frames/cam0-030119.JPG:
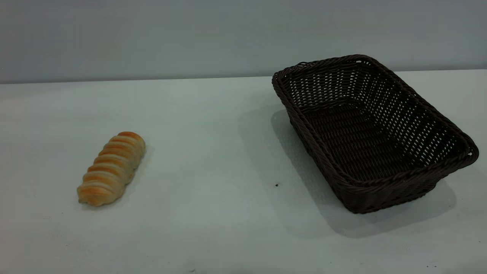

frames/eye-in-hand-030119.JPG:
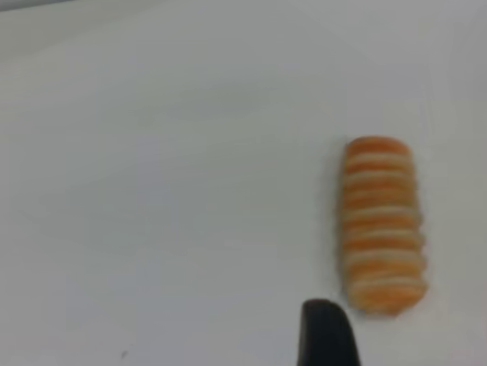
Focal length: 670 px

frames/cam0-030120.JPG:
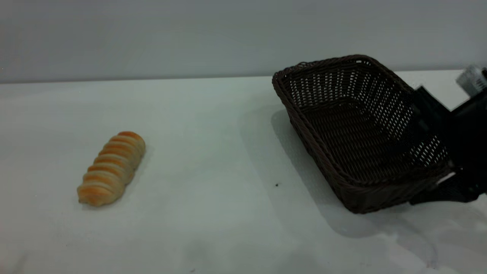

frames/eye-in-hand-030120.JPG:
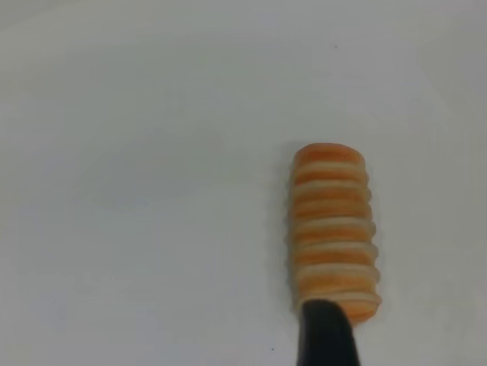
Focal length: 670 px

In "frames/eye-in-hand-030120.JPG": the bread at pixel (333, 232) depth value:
0.49 m
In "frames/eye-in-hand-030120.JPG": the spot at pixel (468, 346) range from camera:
0.50 m
